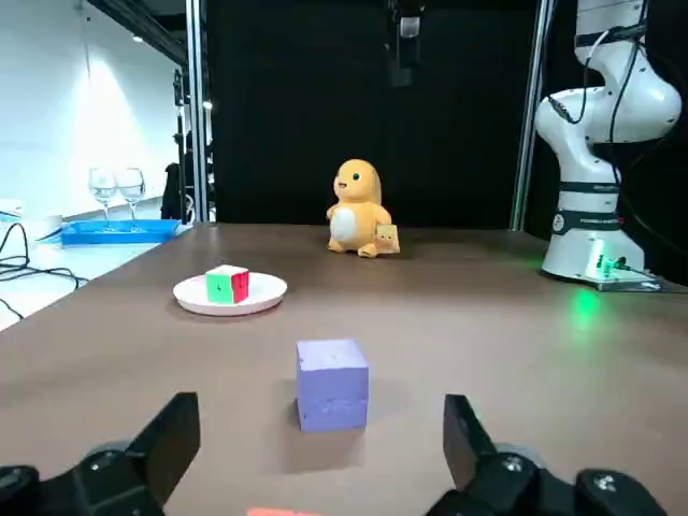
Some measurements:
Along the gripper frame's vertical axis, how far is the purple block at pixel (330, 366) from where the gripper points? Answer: 6.4 cm down.
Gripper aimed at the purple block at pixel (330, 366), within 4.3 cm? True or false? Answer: False.
